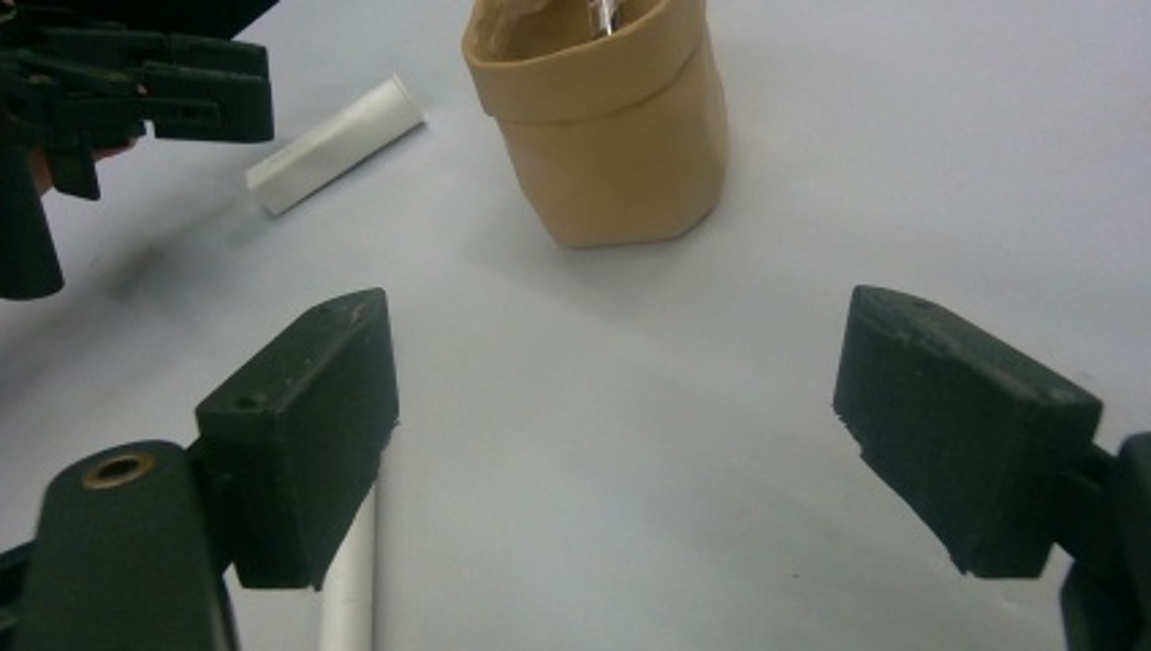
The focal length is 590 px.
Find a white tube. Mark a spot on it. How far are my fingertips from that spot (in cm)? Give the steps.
Where the fingertips would meet: pixel (621, 359), depth ≈ 11.2 cm
White tube: pixel (302, 169), depth ≈ 28.0 cm
Ahead = object depth - fingertip depth = 28.0 - 11.2 = 16.8 cm
Right of the fingertips ≈ -13.8 cm
Down from the fingertips ≈ -8.1 cm
Total distance = √(ahead² + right² + down²) = √(16.8² + (-13.8)² + (-8.1)²) = 23.2 cm
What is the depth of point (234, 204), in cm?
30.8
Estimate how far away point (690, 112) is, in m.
0.165
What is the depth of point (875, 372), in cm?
8.8
